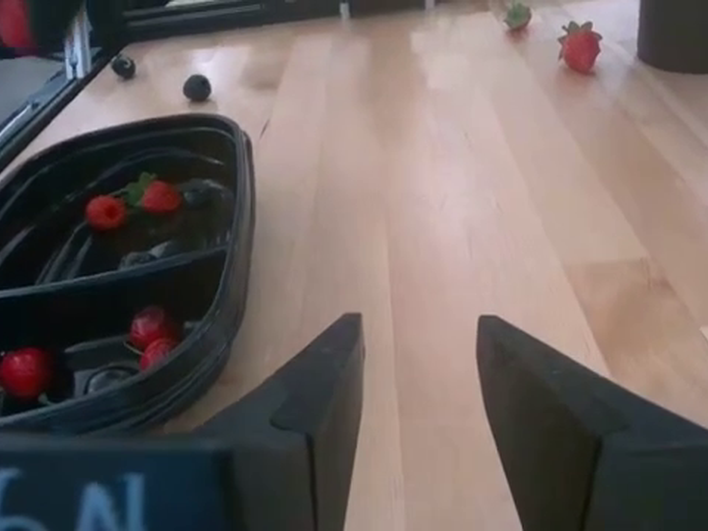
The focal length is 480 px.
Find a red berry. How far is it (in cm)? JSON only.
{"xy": [24, 369], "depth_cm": 21.5}
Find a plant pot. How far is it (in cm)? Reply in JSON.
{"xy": [696, 36], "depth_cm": 37.1}
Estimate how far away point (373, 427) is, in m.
0.201
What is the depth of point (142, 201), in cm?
32.0
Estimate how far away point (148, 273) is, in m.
0.230
